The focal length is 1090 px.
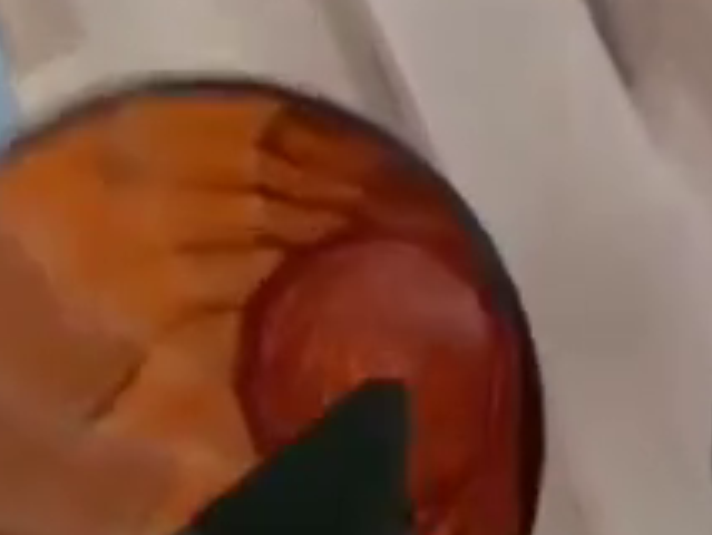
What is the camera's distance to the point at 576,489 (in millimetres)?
235

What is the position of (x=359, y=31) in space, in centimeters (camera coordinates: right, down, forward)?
(0.1, -5.4, 25.1)

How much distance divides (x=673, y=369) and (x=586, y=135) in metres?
0.06

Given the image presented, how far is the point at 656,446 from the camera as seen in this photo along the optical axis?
23.1cm

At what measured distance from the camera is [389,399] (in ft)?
0.33

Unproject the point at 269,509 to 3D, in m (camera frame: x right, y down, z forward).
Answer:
(-0.006, 0.017, 0.077)

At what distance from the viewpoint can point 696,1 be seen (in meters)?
0.23

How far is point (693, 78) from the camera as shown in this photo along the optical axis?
0.761 feet

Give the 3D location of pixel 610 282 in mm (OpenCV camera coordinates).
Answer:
(56, 3, 235)

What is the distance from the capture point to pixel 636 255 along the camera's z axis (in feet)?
0.77

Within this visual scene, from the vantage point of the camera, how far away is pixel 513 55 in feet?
0.80

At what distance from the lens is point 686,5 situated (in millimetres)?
233

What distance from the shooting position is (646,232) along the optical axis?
233 millimetres
